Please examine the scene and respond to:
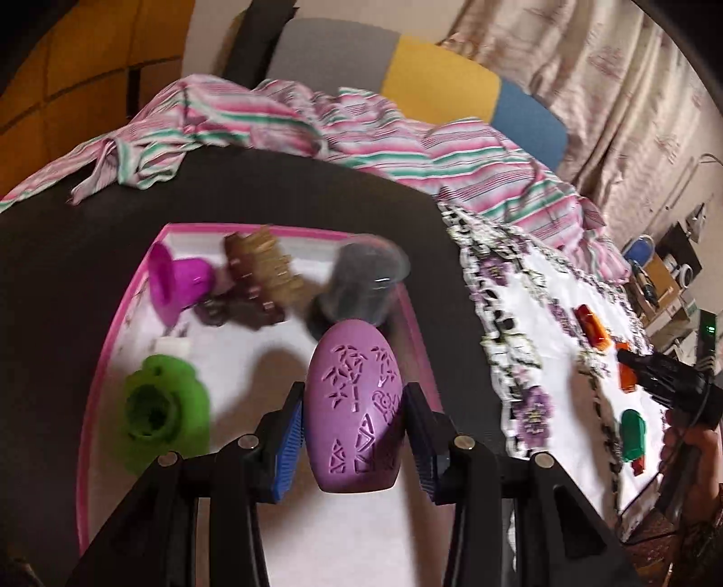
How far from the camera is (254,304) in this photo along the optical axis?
14.9 centimetres

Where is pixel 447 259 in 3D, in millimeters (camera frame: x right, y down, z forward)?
(103, -64, 296)

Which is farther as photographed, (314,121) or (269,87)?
(269,87)

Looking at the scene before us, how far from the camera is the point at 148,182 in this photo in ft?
0.809

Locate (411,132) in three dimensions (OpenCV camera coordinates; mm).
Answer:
(135, -437, 549)

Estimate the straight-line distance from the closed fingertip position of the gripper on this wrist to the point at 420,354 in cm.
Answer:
5.5

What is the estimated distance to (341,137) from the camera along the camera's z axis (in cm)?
50.4

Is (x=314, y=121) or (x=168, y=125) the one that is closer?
(x=168, y=125)

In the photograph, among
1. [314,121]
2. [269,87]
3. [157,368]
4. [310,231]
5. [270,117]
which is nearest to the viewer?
[157,368]

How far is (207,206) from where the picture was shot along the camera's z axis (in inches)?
9.79

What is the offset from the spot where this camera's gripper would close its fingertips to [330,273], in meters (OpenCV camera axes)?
(-0.014, -0.060, 0.031)

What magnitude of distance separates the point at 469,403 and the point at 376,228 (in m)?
0.202

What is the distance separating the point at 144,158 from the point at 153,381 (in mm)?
329

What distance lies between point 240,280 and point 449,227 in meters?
0.298

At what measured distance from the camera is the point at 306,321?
19.3 centimetres

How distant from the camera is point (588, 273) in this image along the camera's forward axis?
0.559 meters

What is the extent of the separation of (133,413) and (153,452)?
2.1 cm

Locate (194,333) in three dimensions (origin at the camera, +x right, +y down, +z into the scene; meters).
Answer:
(-0.107, 0.012, 0.164)

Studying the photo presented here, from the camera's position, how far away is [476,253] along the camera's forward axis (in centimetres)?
32.6

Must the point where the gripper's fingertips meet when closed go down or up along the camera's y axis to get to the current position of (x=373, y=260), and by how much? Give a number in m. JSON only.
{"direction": "up", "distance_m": 0.066}

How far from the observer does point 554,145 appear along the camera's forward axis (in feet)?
2.397

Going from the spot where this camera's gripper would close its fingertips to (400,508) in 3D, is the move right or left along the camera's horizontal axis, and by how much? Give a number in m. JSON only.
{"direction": "right", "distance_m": 0.026}

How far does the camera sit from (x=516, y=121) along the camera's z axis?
689 mm

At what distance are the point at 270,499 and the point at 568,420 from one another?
0.924ft

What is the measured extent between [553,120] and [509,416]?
3.907ft

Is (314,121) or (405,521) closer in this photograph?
(405,521)

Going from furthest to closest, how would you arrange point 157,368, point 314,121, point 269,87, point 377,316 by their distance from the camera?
point 269,87, point 314,121, point 377,316, point 157,368
